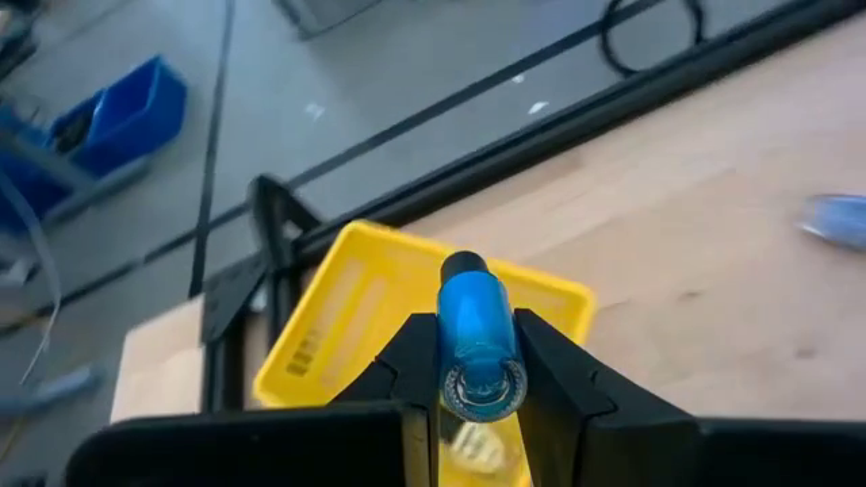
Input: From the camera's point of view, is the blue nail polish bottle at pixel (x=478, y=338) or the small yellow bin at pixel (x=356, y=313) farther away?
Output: small yellow bin
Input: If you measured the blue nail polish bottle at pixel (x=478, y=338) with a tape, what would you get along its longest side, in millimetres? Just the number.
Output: 35
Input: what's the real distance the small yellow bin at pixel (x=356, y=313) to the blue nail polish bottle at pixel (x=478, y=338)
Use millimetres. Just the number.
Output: 205
